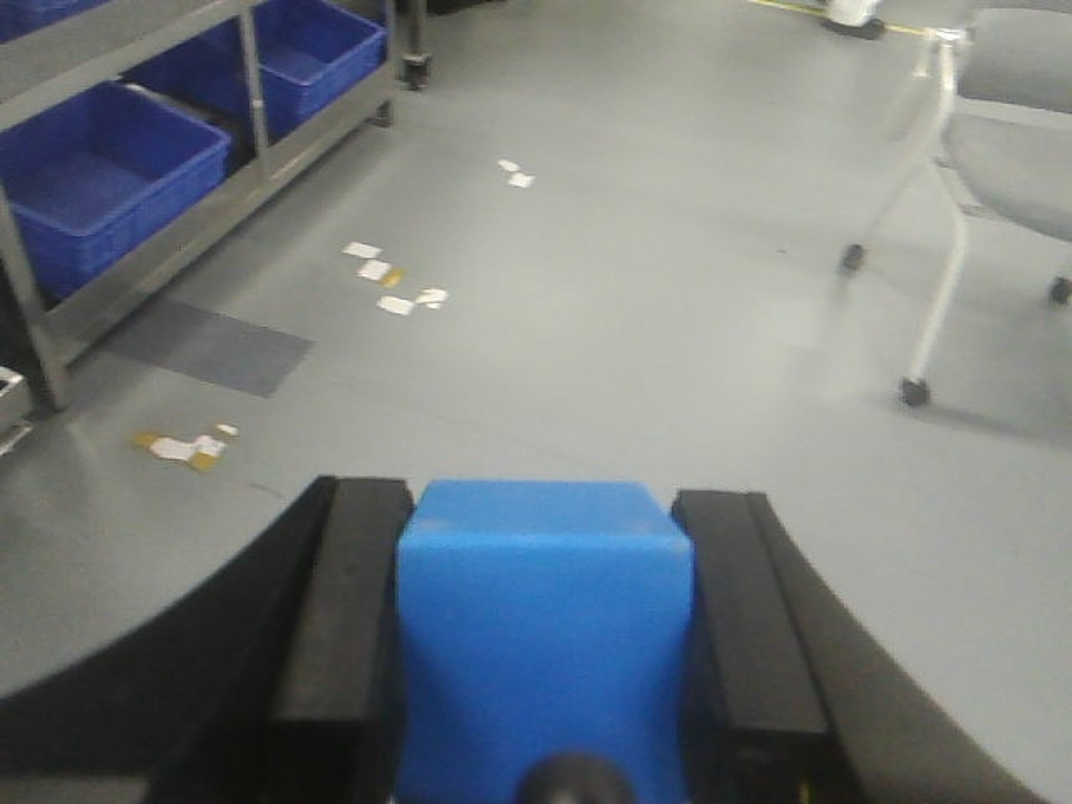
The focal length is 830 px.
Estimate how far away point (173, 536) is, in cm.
126.1
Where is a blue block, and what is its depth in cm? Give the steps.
Pixel: (545, 593)
Edge pixels: (403, 642), (683, 644)
Apparent span = sqrt((683 - 403)^2 + (644 - 642)^2) = 280 px
True span: about 3.3 cm
Depth = focal length * true span / apparent span = 830 * 3.3 / 280 = 9.8 cm
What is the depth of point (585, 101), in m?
2.681
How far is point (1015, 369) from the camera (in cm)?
181.9
